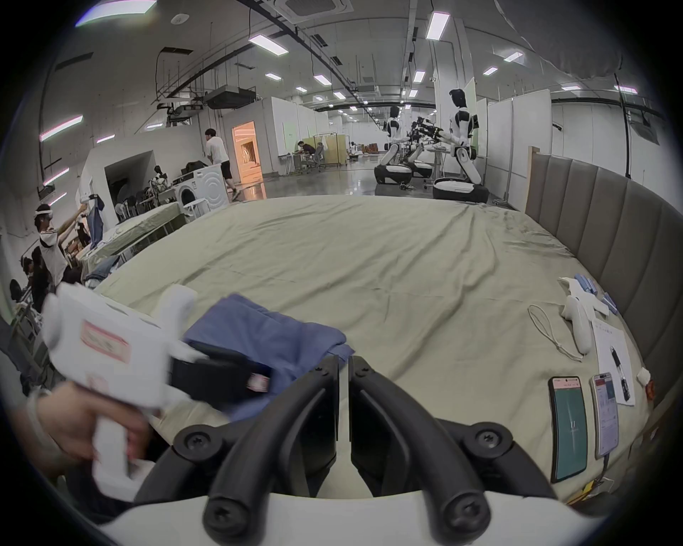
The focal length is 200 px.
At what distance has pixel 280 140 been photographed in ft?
19.991

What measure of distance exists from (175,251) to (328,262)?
0.676 metres

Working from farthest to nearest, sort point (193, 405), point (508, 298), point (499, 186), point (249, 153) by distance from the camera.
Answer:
1. point (249, 153)
2. point (499, 186)
3. point (508, 298)
4. point (193, 405)

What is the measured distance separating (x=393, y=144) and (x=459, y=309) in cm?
387.1

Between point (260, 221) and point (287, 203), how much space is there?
28.6 centimetres

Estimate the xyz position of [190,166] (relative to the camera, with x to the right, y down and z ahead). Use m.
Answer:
(-2.287, -1.617, 2.219)

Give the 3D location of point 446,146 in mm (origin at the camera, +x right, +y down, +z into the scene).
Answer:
(1949, -2345, 2953)

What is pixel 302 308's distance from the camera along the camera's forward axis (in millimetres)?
346

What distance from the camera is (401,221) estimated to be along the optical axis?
0.660 m

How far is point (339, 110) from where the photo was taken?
616.8 cm

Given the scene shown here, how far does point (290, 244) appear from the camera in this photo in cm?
56.7

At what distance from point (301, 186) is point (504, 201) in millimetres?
4152

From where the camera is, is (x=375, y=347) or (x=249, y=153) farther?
(x=249, y=153)

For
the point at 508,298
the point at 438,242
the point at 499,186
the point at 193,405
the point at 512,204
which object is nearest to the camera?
the point at 193,405

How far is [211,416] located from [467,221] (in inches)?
34.76

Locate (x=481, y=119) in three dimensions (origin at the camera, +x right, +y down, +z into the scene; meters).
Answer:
(2.829, -3.116, 2.632)

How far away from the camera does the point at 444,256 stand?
0.454 m

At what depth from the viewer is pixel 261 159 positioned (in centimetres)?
644.7

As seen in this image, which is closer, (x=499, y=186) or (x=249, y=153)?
(x=499, y=186)

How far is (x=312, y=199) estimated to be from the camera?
40.36 inches

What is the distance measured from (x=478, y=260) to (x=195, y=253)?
0.870 meters

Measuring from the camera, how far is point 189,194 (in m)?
2.198

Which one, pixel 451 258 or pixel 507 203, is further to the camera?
pixel 507 203
